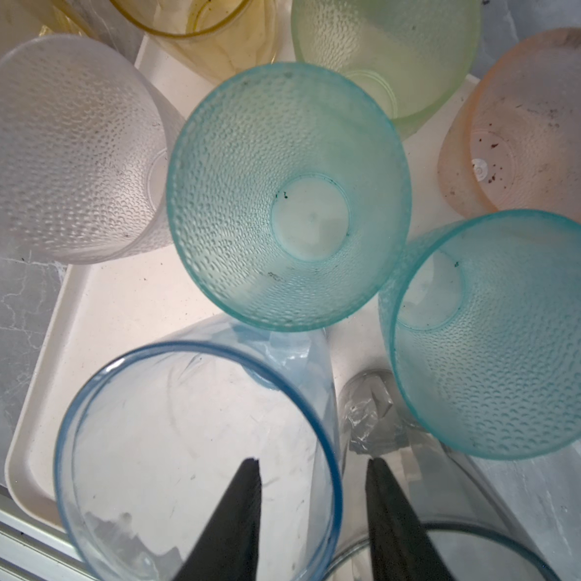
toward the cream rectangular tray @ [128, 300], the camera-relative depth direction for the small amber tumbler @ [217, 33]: farther
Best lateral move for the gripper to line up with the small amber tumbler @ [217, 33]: left.
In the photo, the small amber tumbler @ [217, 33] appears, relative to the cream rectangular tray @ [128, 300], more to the right.
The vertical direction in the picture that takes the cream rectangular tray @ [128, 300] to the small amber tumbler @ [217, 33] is up.
